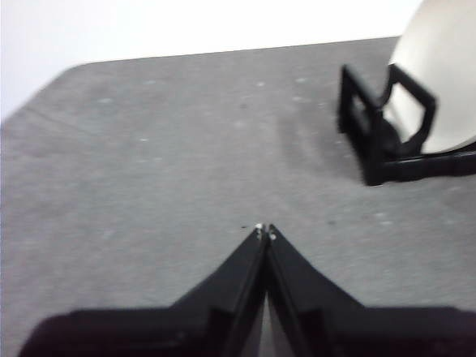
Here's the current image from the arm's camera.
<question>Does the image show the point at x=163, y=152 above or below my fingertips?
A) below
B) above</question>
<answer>B</answer>
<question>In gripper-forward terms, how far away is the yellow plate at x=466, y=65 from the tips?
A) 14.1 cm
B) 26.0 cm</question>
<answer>B</answer>
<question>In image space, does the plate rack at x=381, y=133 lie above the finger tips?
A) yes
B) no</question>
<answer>A</answer>
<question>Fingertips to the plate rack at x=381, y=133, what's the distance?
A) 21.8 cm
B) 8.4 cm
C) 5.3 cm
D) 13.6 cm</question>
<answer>A</answer>
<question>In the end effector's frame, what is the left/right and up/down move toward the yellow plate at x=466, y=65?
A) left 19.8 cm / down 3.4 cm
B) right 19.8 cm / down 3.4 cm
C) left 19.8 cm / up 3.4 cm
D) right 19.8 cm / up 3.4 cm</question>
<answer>D</answer>
